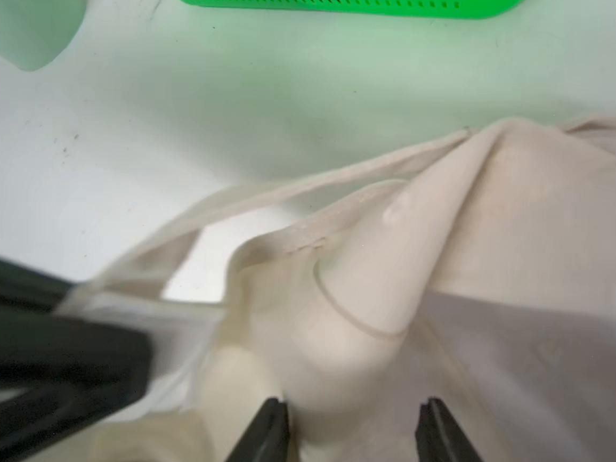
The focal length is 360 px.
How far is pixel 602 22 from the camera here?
175 mm

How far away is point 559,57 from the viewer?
0.18 m

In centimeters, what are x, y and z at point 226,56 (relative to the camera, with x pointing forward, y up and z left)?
(29.5, 13.3, 6.5)

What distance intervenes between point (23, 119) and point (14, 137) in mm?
19

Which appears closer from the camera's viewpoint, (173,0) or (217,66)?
(217,66)

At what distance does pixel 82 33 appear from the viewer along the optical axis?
15.74 inches

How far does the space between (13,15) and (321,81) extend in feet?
1.07

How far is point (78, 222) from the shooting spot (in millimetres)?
309

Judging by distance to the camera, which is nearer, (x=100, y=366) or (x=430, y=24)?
(x=100, y=366)

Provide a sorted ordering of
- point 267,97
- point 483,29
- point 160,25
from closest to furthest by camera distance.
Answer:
point 483,29 → point 267,97 → point 160,25

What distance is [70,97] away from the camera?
0.37 m

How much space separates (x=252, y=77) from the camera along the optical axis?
0.27 m

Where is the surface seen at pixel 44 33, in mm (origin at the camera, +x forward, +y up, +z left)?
(388, 189, 266)

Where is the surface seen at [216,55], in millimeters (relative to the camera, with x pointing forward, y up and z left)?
(300, 137, 74)

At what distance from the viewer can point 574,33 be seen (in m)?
0.18

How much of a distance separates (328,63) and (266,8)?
0.269 feet

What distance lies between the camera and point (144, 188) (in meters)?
0.29

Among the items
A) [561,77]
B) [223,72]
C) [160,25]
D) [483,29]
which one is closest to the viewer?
[561,77]

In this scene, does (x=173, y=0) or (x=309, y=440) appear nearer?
(x=309, y=440)

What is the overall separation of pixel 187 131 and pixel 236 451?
0.25m

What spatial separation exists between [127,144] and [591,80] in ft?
1.08

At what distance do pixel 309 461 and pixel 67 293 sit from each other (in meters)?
0.07

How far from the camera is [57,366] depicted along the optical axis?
68 mm
